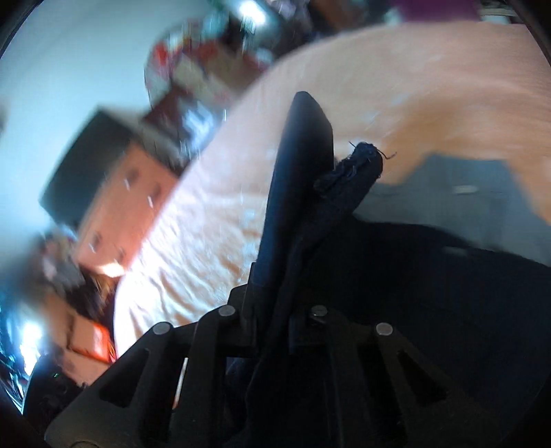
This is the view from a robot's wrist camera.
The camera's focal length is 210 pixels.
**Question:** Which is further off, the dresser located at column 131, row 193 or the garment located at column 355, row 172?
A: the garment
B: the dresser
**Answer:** B

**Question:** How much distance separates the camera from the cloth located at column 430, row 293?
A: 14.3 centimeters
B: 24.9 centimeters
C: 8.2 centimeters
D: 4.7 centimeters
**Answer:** A

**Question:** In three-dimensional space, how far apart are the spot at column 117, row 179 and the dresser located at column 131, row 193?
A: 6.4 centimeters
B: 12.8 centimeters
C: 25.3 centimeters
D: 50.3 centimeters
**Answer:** B

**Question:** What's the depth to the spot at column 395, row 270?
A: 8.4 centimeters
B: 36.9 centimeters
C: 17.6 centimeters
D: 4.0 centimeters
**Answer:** C

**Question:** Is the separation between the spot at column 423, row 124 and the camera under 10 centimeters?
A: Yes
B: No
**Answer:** B

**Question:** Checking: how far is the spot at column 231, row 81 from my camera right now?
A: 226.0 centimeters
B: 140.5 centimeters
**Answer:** B

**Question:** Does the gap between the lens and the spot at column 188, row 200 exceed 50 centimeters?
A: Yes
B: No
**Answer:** A

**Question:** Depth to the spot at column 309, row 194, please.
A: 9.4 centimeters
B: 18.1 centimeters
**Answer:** A

